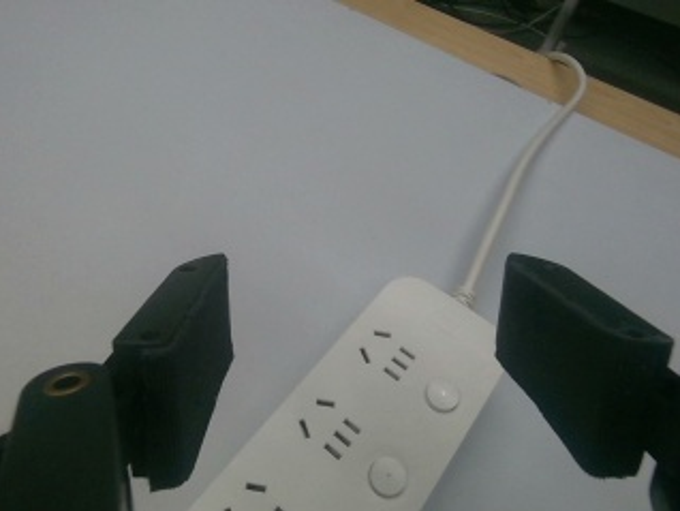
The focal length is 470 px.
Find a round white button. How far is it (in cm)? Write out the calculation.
Location: (388, 477)
Endpoints: (371, 477), (405, 477)
Size in the image = 405 - 371 = 34 px
Actual size ~ 1.3 cm
Distance from the camera = focal length * actual size / size in the image = 470 * 1.3 / 34 = 18.0 cm
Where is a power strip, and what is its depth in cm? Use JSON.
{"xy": [349, 450], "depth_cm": 18.3}
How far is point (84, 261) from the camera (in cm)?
25.8
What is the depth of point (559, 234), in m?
0.30
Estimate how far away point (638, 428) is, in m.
0.07
